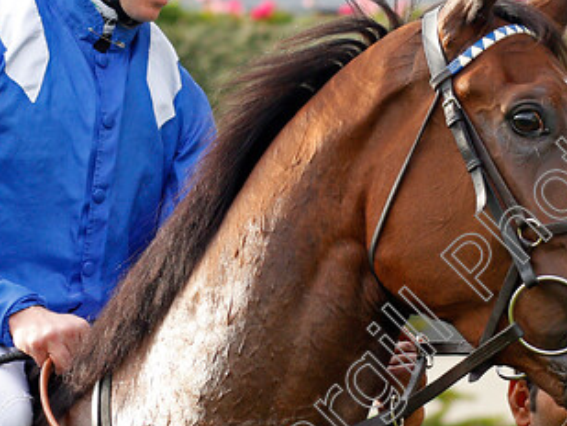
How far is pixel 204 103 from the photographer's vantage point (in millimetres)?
6022

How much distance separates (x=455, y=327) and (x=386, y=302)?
0.40 feet

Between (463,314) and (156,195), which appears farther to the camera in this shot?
(156,195)

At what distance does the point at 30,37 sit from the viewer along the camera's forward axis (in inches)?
216

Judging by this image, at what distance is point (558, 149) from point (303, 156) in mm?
463

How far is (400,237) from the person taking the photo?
4494 mm

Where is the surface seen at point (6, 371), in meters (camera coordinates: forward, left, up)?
(5.14, 0.44, -0.25)

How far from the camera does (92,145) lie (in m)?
5.53

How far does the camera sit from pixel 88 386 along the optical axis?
5063mm

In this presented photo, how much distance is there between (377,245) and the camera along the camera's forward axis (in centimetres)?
453

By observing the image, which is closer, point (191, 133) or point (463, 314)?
point (463, 314)

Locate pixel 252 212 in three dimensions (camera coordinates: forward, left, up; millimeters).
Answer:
(4763, 46, 1)

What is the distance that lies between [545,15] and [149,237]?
120 centimetres

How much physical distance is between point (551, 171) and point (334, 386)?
47cm

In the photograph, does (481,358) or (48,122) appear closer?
(481,358)

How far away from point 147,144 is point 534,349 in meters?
1.52

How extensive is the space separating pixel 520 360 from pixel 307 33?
2.94 feet

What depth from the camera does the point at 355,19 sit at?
16.6ft

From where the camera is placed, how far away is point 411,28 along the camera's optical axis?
477 cm

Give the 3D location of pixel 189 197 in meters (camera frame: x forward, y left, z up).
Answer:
(4.97, 0.14, 0.02)

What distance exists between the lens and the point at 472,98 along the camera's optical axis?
4.48 meters
